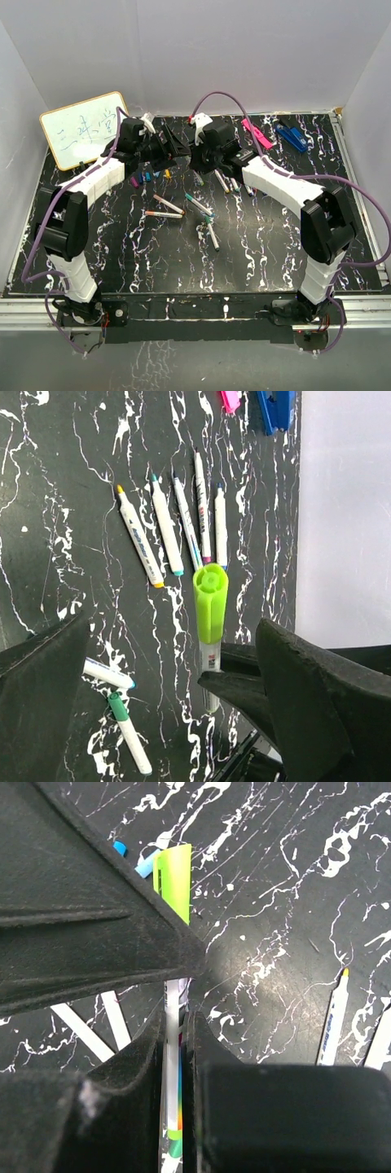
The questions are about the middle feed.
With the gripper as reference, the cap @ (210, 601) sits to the right.
